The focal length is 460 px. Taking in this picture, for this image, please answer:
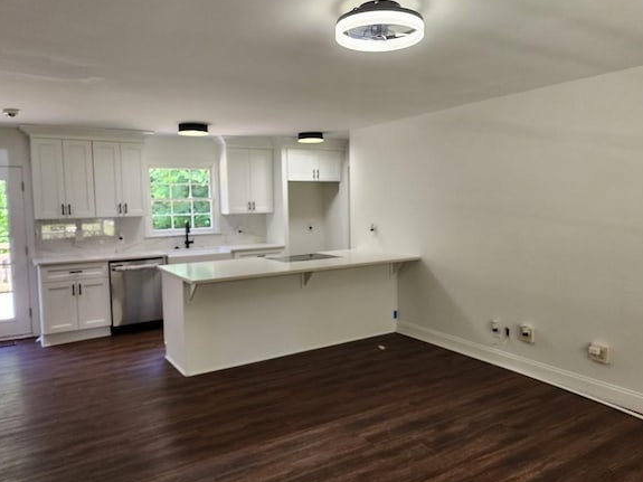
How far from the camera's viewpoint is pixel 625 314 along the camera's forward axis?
10.1 feet

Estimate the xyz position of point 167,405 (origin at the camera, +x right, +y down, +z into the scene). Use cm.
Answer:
(-108, 115, 325)

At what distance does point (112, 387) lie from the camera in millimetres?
3578

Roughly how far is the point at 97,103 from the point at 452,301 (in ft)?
11.4

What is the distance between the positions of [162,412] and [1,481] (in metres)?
0.96

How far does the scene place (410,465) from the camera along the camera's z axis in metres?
2.47

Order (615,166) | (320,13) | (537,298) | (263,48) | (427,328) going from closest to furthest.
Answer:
(320,13), (263,48), (615,166), (537,298), (427,328)

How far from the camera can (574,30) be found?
86.8 inches

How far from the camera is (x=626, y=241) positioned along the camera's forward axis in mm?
3019

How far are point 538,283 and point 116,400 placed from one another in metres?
3.26

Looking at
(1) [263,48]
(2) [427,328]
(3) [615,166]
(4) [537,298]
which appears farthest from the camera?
(2) [427,328]

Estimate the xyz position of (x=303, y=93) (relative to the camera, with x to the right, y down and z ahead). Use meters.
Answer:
(-0.13, -1.10, 3.41)

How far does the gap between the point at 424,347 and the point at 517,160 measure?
1.93 meters

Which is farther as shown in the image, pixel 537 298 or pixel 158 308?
pixel 158 308

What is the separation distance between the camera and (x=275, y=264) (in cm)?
419

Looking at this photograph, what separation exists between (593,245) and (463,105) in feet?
5.26

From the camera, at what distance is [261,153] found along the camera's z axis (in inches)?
243

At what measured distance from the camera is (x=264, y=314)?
13.6 feet

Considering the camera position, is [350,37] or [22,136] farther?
[22,136]

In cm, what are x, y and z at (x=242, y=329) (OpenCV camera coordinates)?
(-69, 77, 404)

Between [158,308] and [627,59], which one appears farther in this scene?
[158,308]

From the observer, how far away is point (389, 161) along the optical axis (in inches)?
192

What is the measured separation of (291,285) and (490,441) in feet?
7.06
